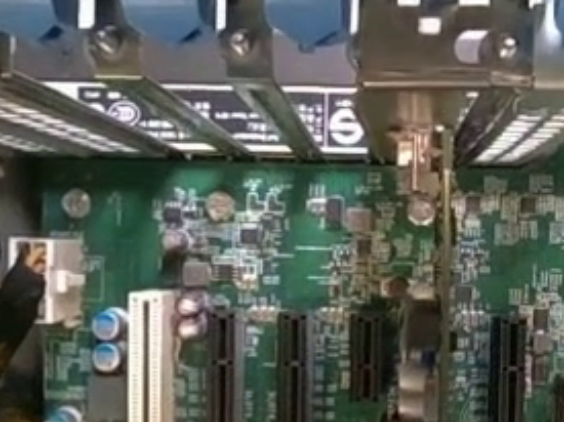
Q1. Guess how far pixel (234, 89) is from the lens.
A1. 13.7 cm

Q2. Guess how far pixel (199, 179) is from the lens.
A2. 24.2 cm

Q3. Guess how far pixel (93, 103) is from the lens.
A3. 15.7 cm

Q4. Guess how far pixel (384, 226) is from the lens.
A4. 23.4 cm

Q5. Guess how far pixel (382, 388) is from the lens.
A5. 23.0 cm

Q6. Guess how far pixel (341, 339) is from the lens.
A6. 23.3 cm

